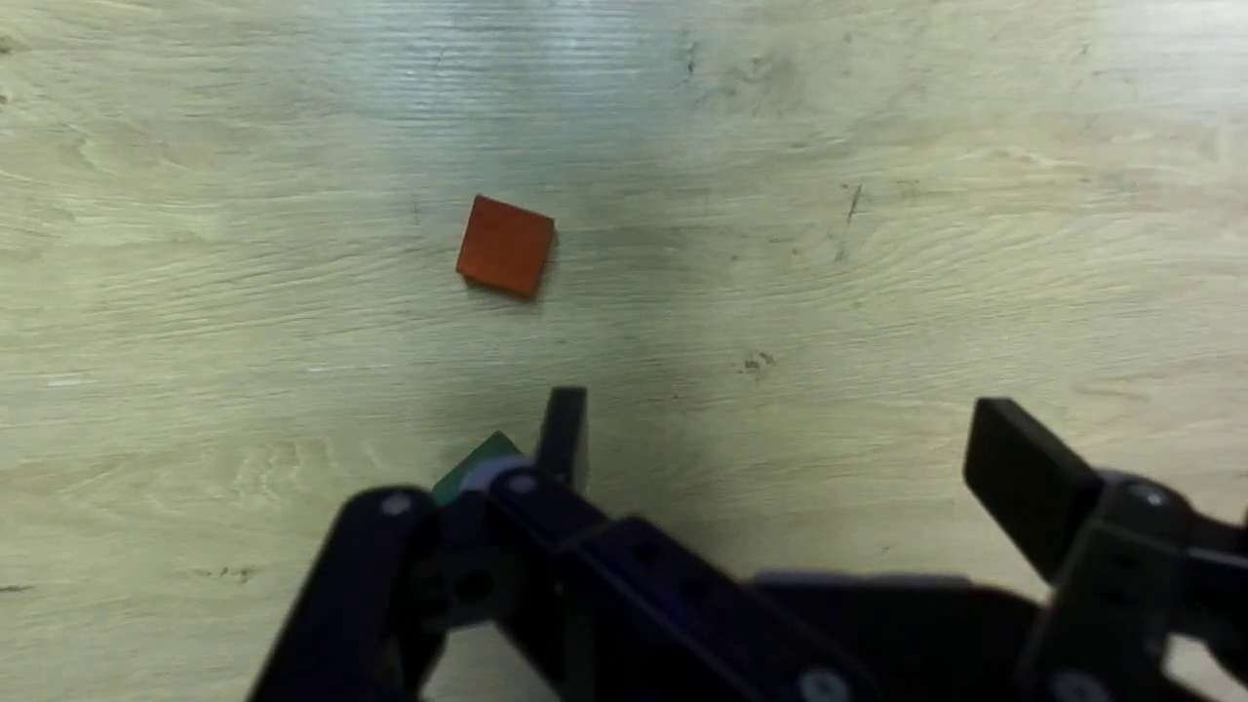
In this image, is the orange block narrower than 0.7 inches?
no
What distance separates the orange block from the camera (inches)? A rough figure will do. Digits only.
15
